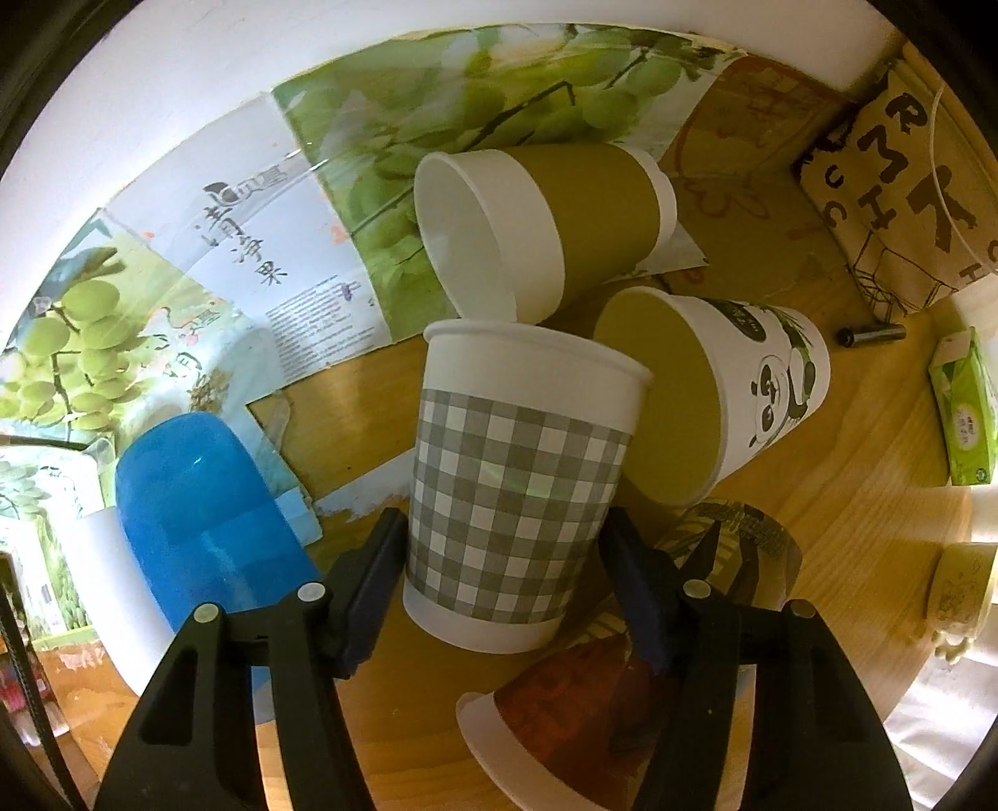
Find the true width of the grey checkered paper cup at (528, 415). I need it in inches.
2.0 inches.

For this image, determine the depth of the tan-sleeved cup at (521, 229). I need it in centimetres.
9.6 centimetres.

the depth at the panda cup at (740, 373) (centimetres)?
8.8 centimetres.

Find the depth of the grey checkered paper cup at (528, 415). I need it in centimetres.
8.5 centimetres.

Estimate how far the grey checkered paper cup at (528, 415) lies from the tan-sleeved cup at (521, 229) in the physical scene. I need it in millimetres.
52 millimetres.

